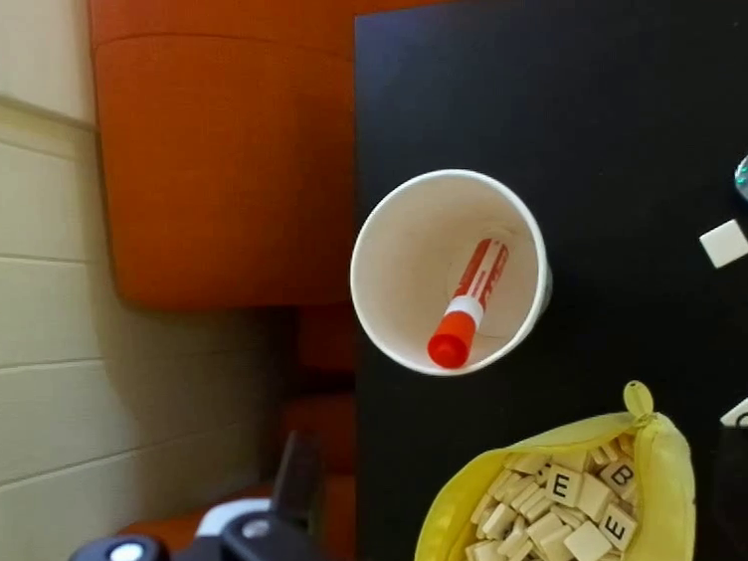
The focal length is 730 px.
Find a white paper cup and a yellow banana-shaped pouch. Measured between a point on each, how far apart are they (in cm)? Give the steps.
White paper cup: pixel (395, 260), depth ≈ 36.0 cm
Yellow banana-shaped pouch: pixel (668, 506), depth ≈ 34.9 cm
Gap in the image plane ≈ 17.7 cm
Depth gap = 36.0 - 34.9 = 1.1 cm
Straight-line distance = √(gap in the image plane² + depth gap²) = √(17.7² + 1.1²) = 17.7 cm
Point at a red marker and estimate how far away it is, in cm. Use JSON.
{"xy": [472, 300], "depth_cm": 33.5}
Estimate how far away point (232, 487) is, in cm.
79.1
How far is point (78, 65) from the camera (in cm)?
57.4
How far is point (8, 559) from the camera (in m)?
0.53
